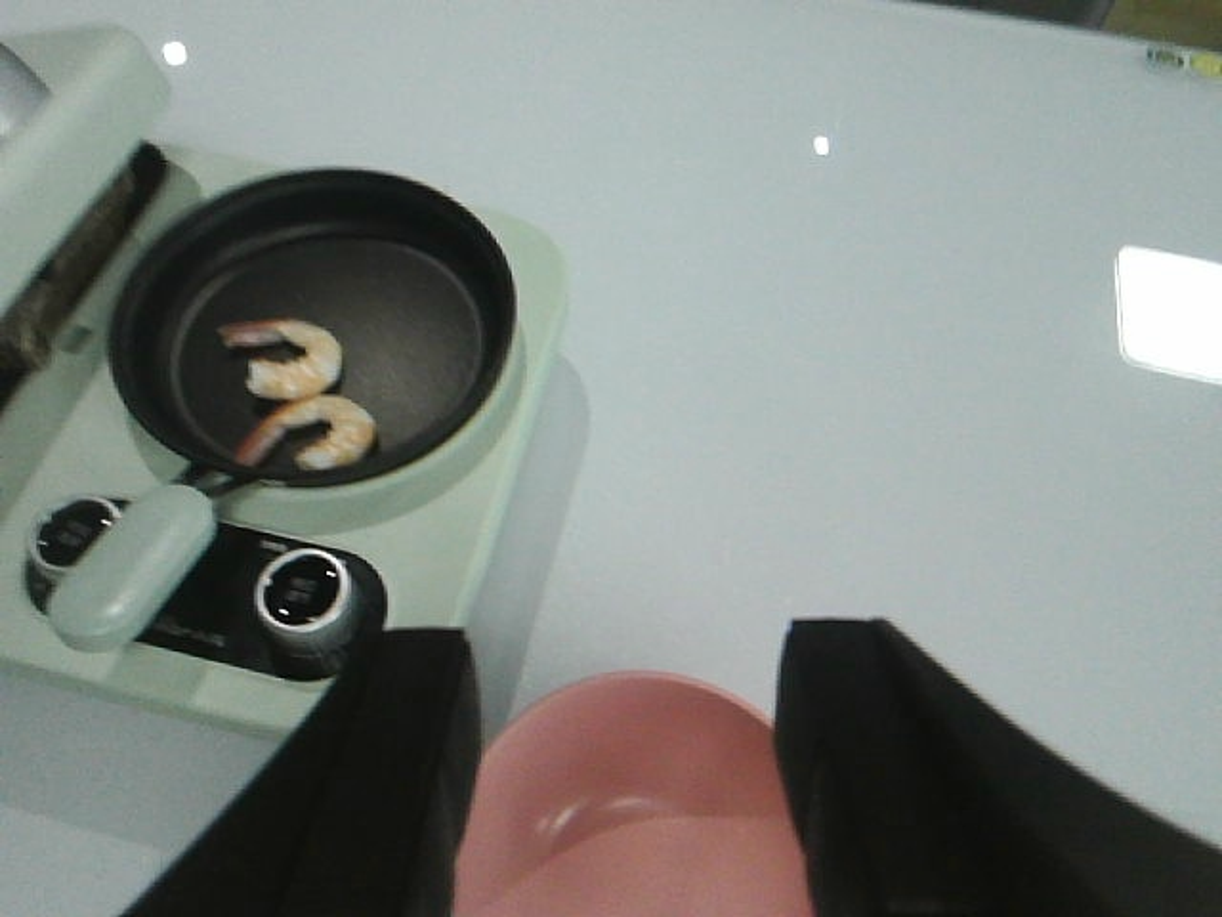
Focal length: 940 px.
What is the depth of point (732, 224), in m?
0.552
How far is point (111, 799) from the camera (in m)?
0.361
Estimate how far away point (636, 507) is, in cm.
43.8
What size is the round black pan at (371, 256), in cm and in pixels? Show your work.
Actual span ≈ 16.4 cm
Edges: (113, 327), (512, 327)
Apparent span = 512 − 113 = 399 px
